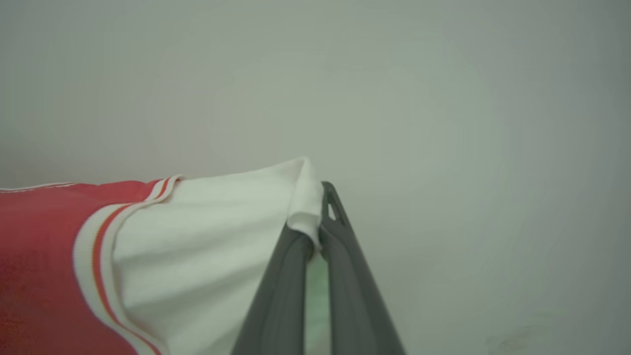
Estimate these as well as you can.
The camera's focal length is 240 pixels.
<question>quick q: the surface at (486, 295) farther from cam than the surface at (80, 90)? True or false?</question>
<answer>true</answer>
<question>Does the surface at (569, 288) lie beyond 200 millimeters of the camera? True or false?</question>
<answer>true</answer>
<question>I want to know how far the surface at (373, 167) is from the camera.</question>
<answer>255 millimeters</answer>
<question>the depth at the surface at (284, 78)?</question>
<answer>230 millimeters</answer>
